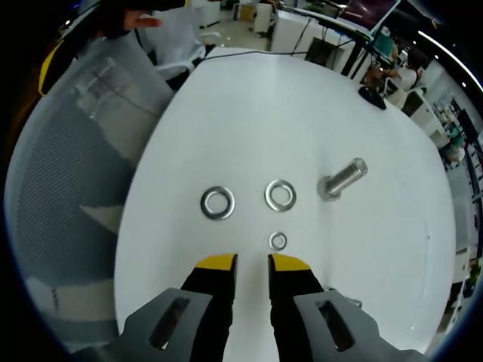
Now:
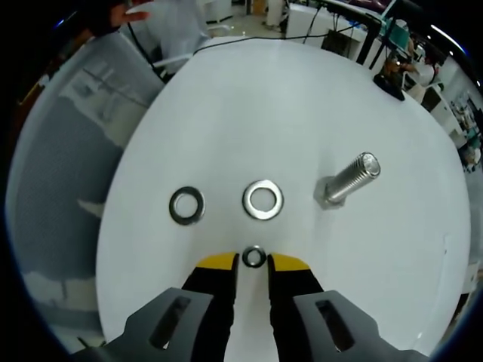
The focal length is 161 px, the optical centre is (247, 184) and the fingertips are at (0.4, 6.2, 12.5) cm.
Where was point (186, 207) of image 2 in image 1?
[218, 204]
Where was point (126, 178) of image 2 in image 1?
[147, 179]
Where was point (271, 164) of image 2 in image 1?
[277, 164]
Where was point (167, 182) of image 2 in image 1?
[191, 182]
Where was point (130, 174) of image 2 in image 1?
[152, 176]
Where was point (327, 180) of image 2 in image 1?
[328, 178]
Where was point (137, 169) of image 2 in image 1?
[160, 171]
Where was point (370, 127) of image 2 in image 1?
[357, 134]
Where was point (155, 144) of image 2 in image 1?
[175, 148]
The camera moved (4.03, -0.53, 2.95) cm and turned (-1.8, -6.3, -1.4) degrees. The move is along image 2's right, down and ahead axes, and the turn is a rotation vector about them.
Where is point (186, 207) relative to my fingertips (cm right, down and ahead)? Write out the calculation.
Same point in image 1: (218, 204)
Lens distortion: small
Corrected for the turn = (218, 204) rotated by (1.8, 6.3, 1.4) degrees = (236, 198)
Disparity in x = 236 - 186 = 50 px
Pixels from centre = 236 - 247 = -11 px
Depth = (focal length * move right - pixels from centre * move ahead) / disparity = (161 * 4.03 - (-11) * 2.95) / 50 = (648.83 - (-32.45)) / 50 = 681.28 / 50 = 13.6 cm
Right of the camera ≈ -5.4 cm
Down from the camera ≈ 2.1 cm
Offset = (right, down, depth) - fingertips = (-5.4, 2.1, 13.6) - (0.4, 6.2, 12.5) = (-5.8, -4.1, 1.1) cm
Between the fingers? no
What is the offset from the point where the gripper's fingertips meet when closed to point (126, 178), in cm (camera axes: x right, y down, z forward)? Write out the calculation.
Same point in image 1: (147, 179)
Lens distortion: too large to triangulate
Estimated depth ≈ 14.5 cm
Right of the camera ≈ -13.8 cm
Down from the camera ≈ -0.7 cm
Offset = (right, down, depth) - fingertips = (-13.8, -0.7, 14.5) - (0.4, 6.2, 12.5) = (-14.2, -6.9, 2.0) cm
Between the fingers? no
